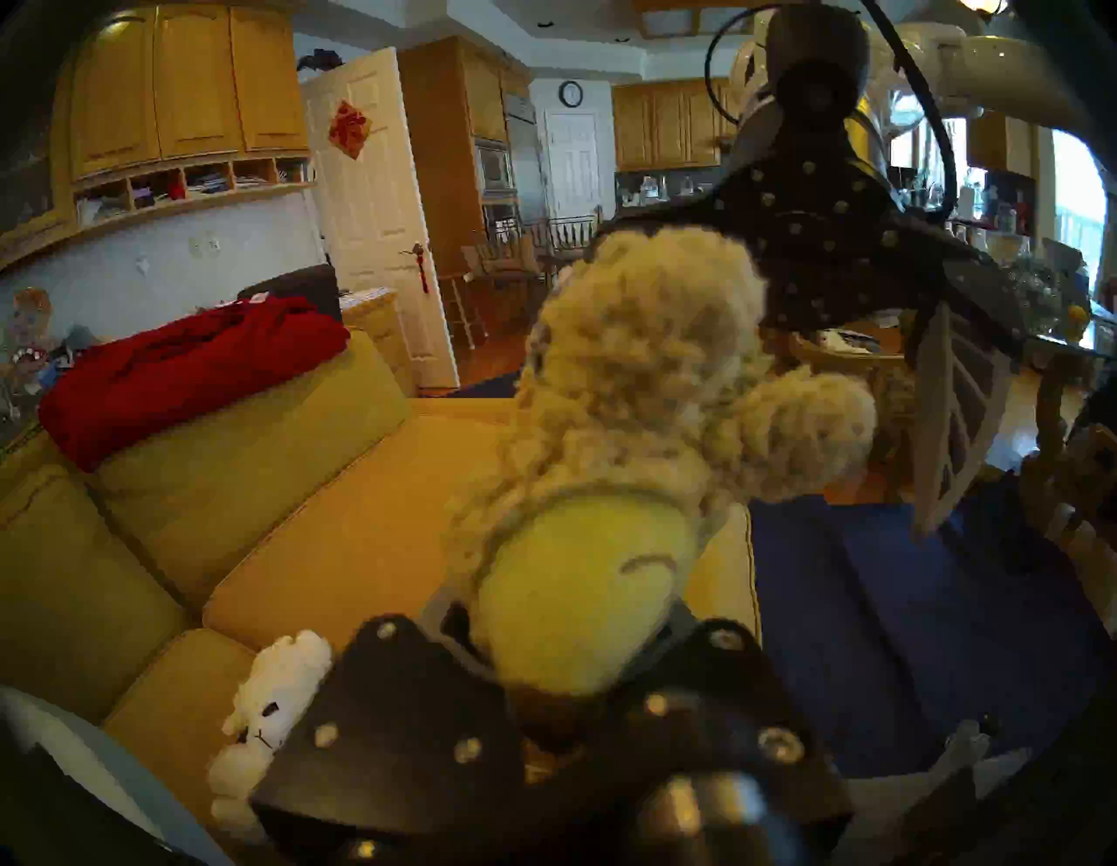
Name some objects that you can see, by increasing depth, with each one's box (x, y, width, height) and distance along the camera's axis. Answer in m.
- white stuffed animal: [208, 630, 123, 214]; 0.345 m
- wooden chair: [788, 333, 127, 169]; 1.149 m
- red door decoration: [328, 100, 42, 60]; 2.133 m
- white door: [301, 48, 158, 340]; 2.341 m
- wooden wall cabinet: [460, 41, 47, 101]; 3.172 m
- wooden chair: [462, 231, 84, 92]; 3.271 m
- stainless steel refrigerator: [504, 94, 43, 129]; 4.094 m
- wooden wall cabinet: [613, 79, 122, 92]; 4.135 m
- round wall clock: [558, 80, 25, 28]; 4.256 m
- white door: [545, 111, 56, 107]; 4.493 m

